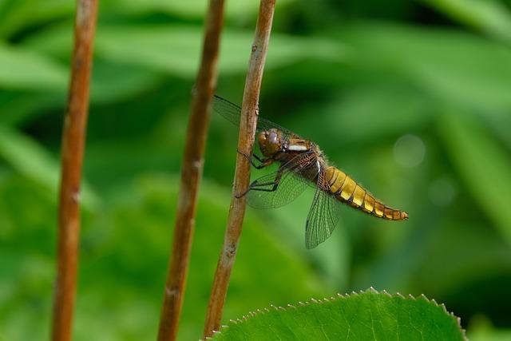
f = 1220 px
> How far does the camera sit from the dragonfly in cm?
29.5 cm
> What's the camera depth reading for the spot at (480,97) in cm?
42.3 cm
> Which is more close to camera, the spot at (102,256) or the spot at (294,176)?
the spot at (294,176)
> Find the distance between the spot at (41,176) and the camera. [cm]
35.1 cm
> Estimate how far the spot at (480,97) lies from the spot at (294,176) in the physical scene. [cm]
14.8 cm
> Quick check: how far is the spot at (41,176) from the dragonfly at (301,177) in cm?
9.2 cm
